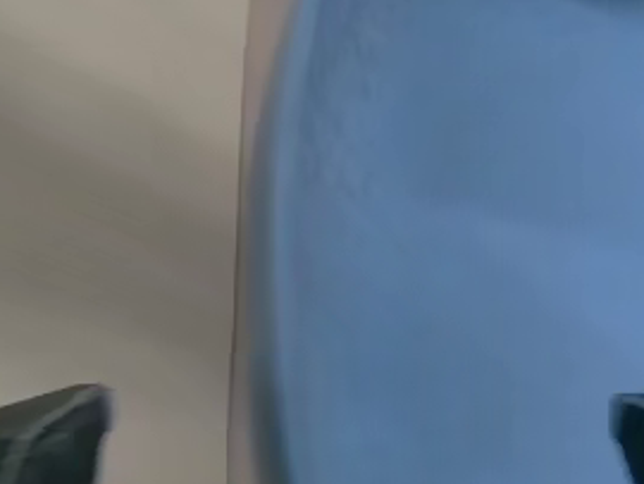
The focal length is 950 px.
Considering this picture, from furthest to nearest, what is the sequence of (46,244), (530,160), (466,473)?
(46,244) → (530,160) → (466,473)

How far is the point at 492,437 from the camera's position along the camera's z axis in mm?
124

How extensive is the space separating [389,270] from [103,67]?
7.54 inches

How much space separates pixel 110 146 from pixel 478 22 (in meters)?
0.162

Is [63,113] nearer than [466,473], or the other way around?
[466,473]

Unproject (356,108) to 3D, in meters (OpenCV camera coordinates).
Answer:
(0.004, -0.017, 0.123)

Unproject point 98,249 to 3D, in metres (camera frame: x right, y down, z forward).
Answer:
(-0.063, 0.002, 0.265)

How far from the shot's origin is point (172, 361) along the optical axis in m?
0.276

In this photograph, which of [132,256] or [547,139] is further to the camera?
[132,256]

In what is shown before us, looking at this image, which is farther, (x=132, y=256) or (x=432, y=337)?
(x=132, y=256)

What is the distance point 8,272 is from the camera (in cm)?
23.7

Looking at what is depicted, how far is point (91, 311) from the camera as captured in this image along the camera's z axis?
25.7 cm

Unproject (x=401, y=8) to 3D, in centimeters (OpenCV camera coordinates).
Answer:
(1.1, -3.2, 13.3)

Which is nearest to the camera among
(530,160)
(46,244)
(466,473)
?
(466,473)

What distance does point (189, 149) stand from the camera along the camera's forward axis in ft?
1.025

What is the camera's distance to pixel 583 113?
16.0 centimetres

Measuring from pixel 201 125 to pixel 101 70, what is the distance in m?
0.044

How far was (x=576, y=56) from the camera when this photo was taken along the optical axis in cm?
16.0

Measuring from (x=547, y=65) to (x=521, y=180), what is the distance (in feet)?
0.070

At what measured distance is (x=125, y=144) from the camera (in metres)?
0.287

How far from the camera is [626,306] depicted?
0.158m

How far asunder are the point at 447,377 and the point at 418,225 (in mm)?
21
